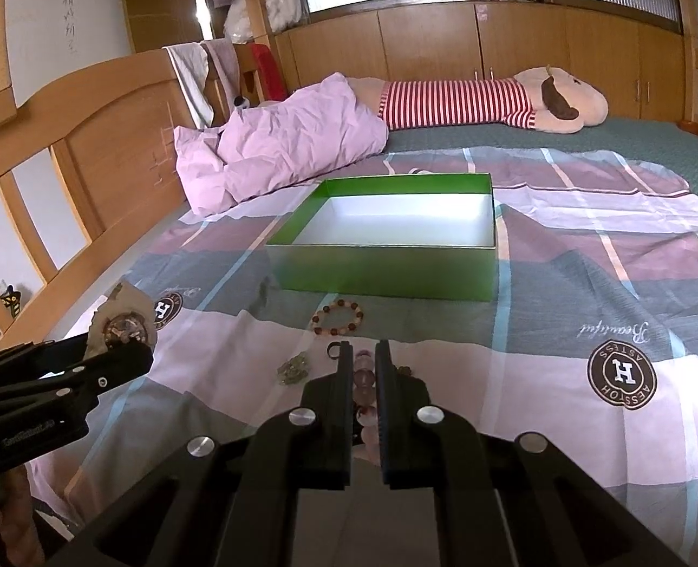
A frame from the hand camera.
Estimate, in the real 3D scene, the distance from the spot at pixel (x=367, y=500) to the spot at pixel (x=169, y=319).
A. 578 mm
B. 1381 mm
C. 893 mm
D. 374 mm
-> D
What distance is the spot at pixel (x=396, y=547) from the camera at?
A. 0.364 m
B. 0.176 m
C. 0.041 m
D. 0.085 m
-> B
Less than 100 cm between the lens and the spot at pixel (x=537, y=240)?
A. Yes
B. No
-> A
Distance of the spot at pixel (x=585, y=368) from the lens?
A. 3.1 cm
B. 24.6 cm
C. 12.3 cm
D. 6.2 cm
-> B
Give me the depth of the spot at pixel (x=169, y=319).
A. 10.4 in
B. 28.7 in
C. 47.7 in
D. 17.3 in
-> D
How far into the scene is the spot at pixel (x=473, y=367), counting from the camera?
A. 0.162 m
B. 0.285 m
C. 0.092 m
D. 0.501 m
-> B
